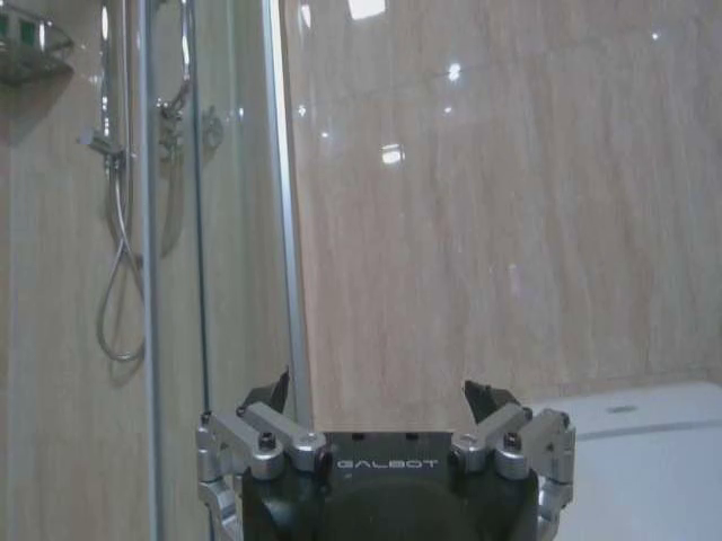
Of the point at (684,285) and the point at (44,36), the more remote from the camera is the point at (44,36).
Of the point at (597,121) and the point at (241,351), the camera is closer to the point at (241,351).
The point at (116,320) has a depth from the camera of 38 inches.
